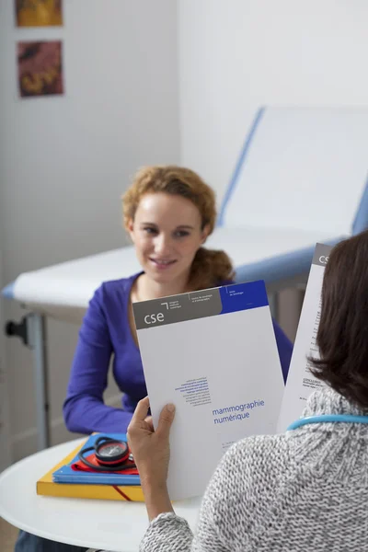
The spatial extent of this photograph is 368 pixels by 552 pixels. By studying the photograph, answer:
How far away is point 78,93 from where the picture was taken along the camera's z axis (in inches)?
135

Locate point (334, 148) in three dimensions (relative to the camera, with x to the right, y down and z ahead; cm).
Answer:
(58, -49, 330)

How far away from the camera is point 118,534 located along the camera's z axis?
1364 millimetres

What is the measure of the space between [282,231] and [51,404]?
116cm

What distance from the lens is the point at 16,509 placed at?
1474 mm

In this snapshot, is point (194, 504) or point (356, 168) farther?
point (356, 168)

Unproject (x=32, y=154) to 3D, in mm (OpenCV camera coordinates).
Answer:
(-576, -464, 3232)

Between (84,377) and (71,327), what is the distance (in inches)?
58.1

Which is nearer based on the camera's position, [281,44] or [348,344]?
[348,344]

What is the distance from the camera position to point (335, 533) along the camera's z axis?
930mm

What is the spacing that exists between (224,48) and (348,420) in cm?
313

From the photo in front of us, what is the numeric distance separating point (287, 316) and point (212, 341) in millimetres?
2760

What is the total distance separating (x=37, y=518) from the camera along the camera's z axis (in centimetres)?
143

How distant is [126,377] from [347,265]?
1.19 m

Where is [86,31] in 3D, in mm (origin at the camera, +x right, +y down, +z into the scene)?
(-396, -987, 3434)

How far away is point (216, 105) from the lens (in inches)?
154

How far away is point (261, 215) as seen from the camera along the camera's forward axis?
3.39 metres

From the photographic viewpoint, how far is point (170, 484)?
1300 millimetres

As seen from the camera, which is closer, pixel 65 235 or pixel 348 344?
pixel 348 344

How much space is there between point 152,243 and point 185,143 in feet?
6.55

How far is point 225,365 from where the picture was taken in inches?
51.1

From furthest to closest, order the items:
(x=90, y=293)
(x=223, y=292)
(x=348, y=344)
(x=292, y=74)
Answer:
(x=292, y=74) → (x=90, y=293) → (x=223, y=292) → (x=348, y=344)

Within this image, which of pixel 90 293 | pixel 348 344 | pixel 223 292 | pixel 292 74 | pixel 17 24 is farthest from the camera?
pixel 292 74
